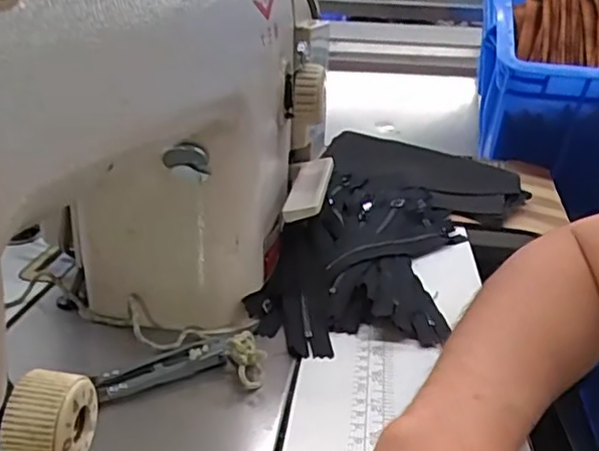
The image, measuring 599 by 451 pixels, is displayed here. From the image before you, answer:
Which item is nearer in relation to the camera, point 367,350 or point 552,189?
point 367,350

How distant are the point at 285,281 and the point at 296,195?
5.7cm

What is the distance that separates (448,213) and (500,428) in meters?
0.33

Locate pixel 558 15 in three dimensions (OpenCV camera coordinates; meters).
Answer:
(0.308, -0.249, 0.744)

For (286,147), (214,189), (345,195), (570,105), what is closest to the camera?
(214,189)

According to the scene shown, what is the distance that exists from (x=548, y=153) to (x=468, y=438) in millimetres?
519

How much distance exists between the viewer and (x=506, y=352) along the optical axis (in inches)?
11.44

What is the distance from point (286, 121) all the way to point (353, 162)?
20.8 cm

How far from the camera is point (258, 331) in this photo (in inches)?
15.22

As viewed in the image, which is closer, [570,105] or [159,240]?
[159,240]

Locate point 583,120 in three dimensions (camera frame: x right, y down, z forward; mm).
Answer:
(302, -112, 665)

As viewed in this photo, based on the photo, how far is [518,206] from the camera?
0.58 m

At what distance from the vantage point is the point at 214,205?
1.187ft

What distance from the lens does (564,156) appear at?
2.262 feet

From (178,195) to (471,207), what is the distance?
31.9 centimetres

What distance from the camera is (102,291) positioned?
0.39m

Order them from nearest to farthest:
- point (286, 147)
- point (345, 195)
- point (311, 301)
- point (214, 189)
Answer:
point (214, 189) → point (311, 301) → point (286, 147) → point (345, 195)

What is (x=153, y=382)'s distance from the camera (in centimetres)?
33.3

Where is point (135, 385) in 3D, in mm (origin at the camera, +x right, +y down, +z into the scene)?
(-86, 83, 328)

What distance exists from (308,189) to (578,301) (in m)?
0.18

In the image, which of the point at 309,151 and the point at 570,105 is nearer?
the point at 309,151

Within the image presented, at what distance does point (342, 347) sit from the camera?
38.1 centimetres

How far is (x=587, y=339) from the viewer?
325 millimetres
